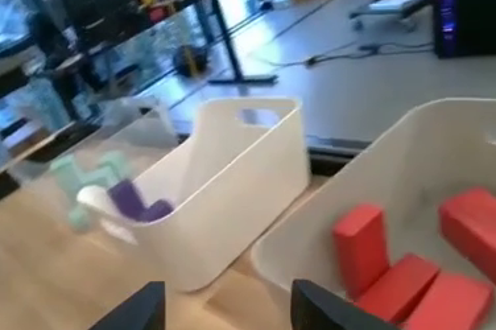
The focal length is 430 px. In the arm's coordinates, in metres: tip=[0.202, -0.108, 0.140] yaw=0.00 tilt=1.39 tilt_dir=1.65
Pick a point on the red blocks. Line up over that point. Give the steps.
Red blocks: at (435, 271)
Spot straight below the gripper: below the picture
Error right in the picture ~ 0.095 m
Error up in the picture ~ 0.126 m
Picture right, in the arm's axes = (cos(yaw), sin(yaw)) = (cos(0.00), sin(0.00)) = (1.000, 0.000)
Picture up, in the arm's axes = (-sin(yaw), cos(yaw)) = (0.000, 1.000)
Move = error right * picture right + error up * picture up = 0.095 * (1.000, 0.000) + 0.126 * (0.000, 1.000) = (0.095, 0.126) m
Target = tip + move = (0.202, -0.108) + (0.095, 0.126) = (0.297, 0.018) m
Length of the move = sqrt(0.095**2 + 0.126**2) = 0.158 m
Lined up before the move (within 0.02 m)? 0.158 >= 0.02, so no
